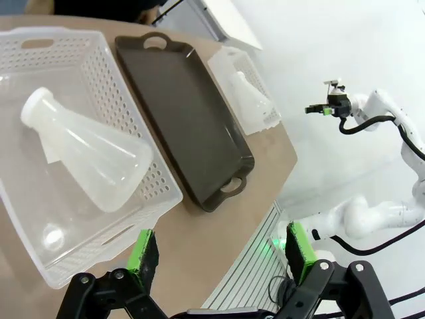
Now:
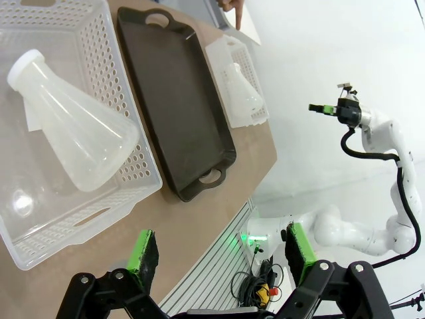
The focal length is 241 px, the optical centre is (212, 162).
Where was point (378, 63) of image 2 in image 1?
[379, 45]
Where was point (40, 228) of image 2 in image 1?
[69, 252]
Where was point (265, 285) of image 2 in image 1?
hidden
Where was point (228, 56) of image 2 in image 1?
[230, 66]
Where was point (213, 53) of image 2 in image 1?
[215, 66]
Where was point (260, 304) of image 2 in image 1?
hidden
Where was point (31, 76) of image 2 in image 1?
[43, 112]
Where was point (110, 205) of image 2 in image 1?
[134, 222]
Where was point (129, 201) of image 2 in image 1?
[151, 216]
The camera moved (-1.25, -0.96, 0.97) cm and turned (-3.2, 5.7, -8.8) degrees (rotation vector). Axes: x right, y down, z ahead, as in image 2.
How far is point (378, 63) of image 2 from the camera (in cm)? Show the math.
In image 1: (379, 45)
Lens distortion: too large to triangulate
Depth by eye ≈ 118.6 cm
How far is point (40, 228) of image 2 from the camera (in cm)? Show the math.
In image 1: (69, 252)
Lens distortion: too large to triangulate
Depth by eye ≈ 21.9 cm
